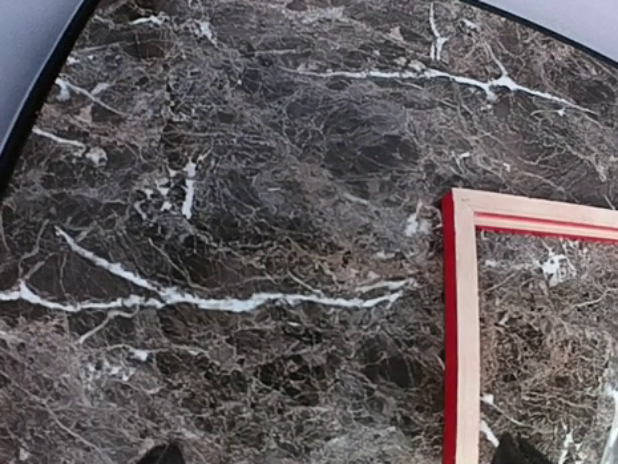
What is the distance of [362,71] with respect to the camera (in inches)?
13.13

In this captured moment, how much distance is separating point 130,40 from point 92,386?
0.251m

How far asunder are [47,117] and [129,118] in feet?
0.217

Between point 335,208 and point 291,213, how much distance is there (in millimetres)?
29

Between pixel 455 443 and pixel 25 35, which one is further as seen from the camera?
pixel 25 35

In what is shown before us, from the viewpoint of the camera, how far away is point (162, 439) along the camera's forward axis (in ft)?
0.788

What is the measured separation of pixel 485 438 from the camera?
0.863 ft

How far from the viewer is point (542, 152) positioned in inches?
13.24

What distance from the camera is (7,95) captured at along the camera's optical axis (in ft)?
0.989

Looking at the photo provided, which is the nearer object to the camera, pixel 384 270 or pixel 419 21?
pixel 384 270

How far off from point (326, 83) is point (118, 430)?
273 millimetres

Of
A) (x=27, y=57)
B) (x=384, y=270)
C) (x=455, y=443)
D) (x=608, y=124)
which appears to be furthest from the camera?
(x=608, y=124)

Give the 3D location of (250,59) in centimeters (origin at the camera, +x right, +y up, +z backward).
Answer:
(-4.4, 12.9, -32.3)

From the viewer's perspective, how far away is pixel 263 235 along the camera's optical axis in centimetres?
28.5

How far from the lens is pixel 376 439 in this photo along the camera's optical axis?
256 millimetres

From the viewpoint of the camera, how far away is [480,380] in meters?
0.274

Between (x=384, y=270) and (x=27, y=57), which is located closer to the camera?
(x=384, y=270)

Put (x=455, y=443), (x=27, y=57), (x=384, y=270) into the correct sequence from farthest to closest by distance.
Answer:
1. (x=27, y=57)
2. (x=384, y=270)
3. (x=455, y=443)

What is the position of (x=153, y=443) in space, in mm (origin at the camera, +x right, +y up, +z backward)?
(-92, -124, -239)

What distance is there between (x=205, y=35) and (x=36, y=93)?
158 mm

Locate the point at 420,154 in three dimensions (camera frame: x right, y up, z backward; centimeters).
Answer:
(8.0, 5.5, -31.8)

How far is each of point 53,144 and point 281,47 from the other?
18.3 cm

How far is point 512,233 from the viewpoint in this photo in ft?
1.012
